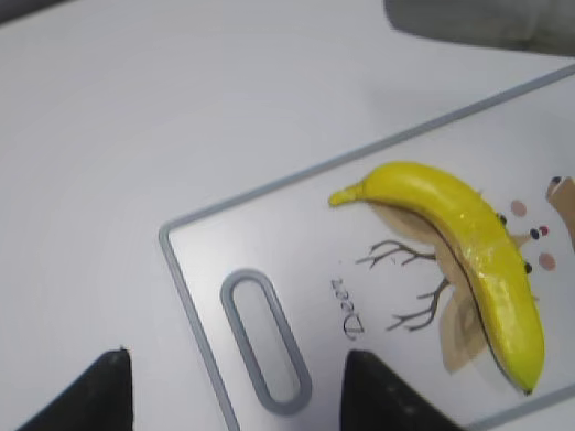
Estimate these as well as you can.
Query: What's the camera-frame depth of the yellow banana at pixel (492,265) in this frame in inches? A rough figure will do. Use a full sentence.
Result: The estimated depth of the yellow banana at pixel (492,265) from the camera is 14 inches.
